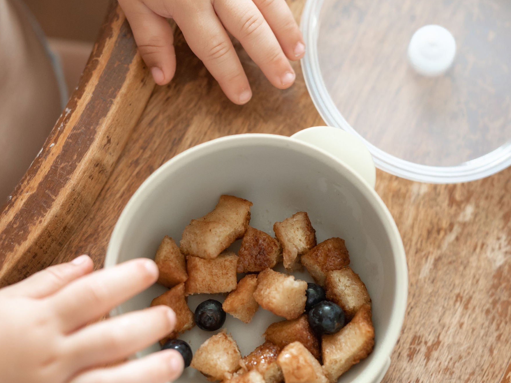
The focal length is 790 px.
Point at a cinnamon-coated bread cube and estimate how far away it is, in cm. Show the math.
Location: (348, 344)
Edge pixels: (326, 375), (370, 308)
Span in the image = sqrt((370 - 326)**2 + (375 - 308)**2) = 80 px
True span ~ 3.1 cm
Distance = focal length * true span / span in the image = 790 * 3.1 / 80 = 30.6 cm
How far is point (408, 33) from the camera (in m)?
0.402
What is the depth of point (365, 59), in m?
0.398
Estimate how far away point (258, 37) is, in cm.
36.7
